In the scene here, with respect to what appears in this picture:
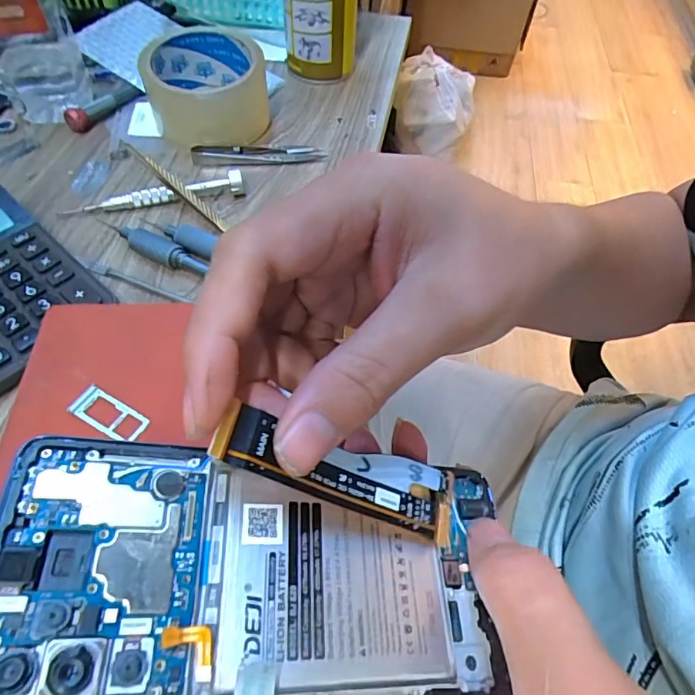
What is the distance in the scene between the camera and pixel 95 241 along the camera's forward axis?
33.6cm

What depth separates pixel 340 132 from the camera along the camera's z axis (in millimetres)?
417

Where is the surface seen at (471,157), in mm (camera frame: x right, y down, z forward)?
(395, -606, 1580)

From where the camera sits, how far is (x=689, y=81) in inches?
72.13

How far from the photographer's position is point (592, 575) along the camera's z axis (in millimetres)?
295

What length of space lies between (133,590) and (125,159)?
0.352 meters

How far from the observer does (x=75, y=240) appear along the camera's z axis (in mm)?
336

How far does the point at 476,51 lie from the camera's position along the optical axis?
179.6 centimetres

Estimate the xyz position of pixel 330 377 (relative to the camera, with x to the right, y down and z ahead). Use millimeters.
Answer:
(-5, 9, 144)

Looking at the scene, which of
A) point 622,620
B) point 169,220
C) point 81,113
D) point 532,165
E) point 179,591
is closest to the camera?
point 179,591

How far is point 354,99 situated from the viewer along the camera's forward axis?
17.63 inches

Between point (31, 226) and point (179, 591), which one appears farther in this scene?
point (31, 226)

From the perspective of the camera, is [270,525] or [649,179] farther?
[649,179]

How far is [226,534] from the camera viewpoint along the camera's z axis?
150 millimetres

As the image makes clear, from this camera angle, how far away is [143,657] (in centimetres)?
12.7

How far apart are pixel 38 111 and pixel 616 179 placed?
184.8 centimetres

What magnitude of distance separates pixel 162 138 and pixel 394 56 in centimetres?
25.3

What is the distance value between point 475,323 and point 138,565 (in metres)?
0.120

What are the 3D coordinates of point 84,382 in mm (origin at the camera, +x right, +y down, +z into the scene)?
(-121, 16, 228)

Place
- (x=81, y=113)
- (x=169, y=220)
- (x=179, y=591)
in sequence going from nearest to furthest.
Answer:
1. (x=179, y=591)
2. (x=169, y=220)
3. (x=81, y=113)

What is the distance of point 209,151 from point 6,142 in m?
0.167

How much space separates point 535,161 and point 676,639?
169.7 cm

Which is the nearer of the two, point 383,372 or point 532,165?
point 383,372
